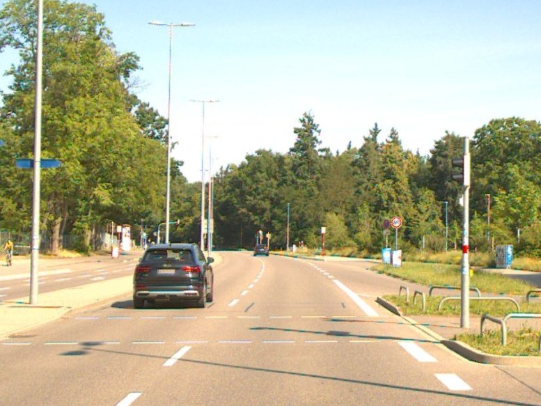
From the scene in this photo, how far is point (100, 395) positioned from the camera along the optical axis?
1137 cm

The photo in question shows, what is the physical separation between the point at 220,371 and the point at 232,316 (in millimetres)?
11131

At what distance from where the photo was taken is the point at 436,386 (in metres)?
11.9

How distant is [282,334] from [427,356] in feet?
16.3

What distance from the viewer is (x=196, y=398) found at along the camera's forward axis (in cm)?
1112

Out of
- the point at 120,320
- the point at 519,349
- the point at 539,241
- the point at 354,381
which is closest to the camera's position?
the point at 354,381

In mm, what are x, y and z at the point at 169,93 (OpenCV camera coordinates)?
(-5147, -5309, 57967)

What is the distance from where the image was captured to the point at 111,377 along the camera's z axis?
1302 cm

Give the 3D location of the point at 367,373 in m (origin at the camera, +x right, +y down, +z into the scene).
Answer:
(1.14, 1.90, 13.08)

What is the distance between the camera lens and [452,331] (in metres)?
19.8

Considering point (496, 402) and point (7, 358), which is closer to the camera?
point (496, 402)

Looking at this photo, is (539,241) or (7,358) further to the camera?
(539,241)

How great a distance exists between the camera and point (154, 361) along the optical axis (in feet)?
49.0

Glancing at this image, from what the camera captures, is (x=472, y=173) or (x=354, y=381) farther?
(x=472, y=173)

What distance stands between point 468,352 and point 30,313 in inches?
499

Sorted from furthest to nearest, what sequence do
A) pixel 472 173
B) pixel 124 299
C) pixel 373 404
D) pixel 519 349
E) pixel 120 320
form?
pixel 124 299 → pixel 120 320 → pixel 472 173 → pixel 519 349 → pixel 373 404

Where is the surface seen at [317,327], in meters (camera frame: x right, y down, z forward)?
(0.90, 2.26, 21.30)

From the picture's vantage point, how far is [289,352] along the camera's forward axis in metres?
16.1

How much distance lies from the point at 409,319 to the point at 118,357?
352 inches

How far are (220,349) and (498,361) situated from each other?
4.27m

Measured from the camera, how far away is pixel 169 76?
5814 centimetres

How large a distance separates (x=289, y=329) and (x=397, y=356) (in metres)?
6.01

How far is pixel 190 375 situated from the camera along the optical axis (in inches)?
515
